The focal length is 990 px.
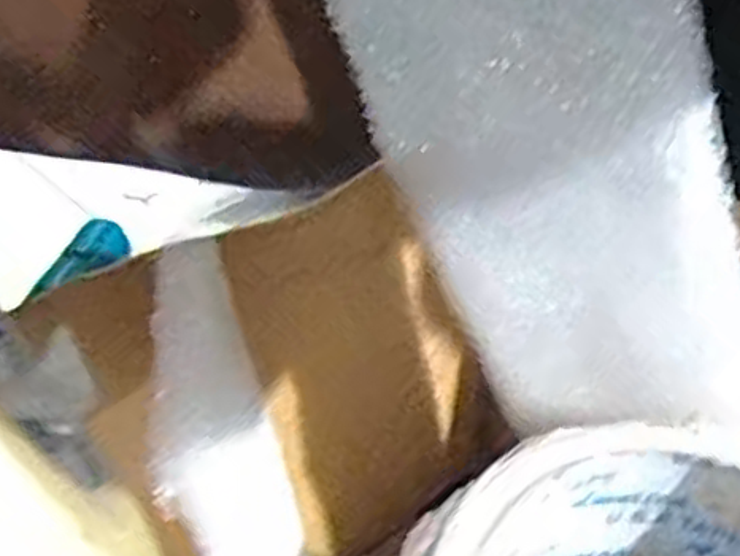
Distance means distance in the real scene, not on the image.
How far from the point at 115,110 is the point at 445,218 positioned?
0.379 ft

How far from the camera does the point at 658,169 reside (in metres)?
0.15

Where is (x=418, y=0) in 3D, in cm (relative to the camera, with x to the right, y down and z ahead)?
(0.8, -4.8, 16.9)

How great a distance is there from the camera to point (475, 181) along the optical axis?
0.19 meters

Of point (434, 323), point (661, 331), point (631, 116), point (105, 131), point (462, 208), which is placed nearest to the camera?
point (631, 116)

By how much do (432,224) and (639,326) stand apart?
0.05 meters

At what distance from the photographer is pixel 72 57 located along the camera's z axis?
0.813 ft

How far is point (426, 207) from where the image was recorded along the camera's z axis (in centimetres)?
20.3

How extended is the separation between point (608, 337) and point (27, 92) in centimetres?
15.2

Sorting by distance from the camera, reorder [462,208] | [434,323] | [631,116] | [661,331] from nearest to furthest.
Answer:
[631,116]
[661,331]
[462,208]
[434,323]

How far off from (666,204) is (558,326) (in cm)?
4.8

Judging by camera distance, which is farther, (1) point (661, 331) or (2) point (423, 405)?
(2) point (423, 405)

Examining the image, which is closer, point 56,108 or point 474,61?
point 474,61

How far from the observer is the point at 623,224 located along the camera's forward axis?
166 mm

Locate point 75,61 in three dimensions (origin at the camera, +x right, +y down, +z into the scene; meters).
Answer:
(-0.074, -0.055, 0.249)

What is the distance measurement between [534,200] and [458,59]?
0.03 meters

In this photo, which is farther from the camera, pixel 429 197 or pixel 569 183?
pixel 429 197

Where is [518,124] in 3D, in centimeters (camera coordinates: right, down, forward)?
(2.6, -2.7, 17.0)

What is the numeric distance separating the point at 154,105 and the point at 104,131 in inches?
0.69

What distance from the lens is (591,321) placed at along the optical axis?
18.9 centimetres

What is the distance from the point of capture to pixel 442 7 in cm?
16.6

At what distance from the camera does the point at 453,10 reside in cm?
16.5

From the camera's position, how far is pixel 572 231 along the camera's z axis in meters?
0.18
